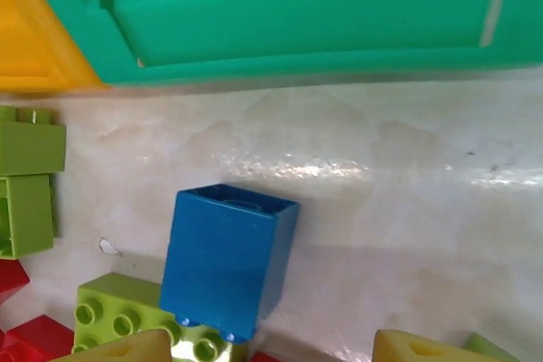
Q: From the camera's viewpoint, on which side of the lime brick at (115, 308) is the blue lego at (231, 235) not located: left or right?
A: left
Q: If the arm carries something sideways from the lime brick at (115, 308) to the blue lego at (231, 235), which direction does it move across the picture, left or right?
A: right
